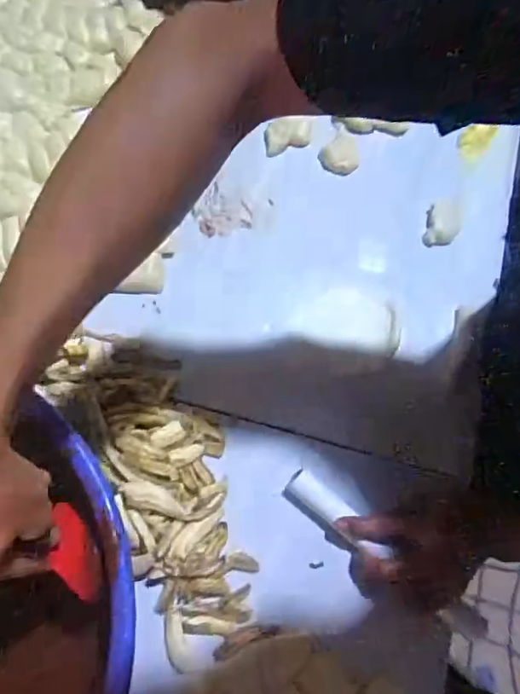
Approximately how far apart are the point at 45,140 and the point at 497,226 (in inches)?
21.92

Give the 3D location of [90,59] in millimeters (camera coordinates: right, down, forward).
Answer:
(-213, -362, 646)

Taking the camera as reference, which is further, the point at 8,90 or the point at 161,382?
the point at 8,90

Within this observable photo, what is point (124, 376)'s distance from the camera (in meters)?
0.53

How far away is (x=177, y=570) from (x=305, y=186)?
17.34 inches

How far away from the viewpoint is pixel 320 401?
0.56 m

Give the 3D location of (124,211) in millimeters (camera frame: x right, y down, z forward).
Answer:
(-72, -72, 272)

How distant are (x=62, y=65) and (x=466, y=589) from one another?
2.442 ft

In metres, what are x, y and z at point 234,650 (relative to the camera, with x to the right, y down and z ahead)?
(-0.023, 0.277, 0.467)

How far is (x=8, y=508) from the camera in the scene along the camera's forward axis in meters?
0.26

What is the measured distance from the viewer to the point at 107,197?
0.27 metres

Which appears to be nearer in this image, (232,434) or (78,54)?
(232,434)

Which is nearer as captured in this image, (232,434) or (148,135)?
(148,135)

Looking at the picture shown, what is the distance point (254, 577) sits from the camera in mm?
489

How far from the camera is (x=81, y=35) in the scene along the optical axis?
2.176 feet

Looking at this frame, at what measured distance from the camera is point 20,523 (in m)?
0.27

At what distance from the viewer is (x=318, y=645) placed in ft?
1.56

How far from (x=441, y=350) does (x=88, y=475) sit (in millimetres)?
391

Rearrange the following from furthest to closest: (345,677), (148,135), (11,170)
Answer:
(11,170) → (345,677) → (148,135)

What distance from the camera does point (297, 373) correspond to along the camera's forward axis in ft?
1.86

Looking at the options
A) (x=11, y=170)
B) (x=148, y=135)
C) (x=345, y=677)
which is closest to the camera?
(x=148, y=135)

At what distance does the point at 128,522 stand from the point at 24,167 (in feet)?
1.41

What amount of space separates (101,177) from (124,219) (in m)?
0.02
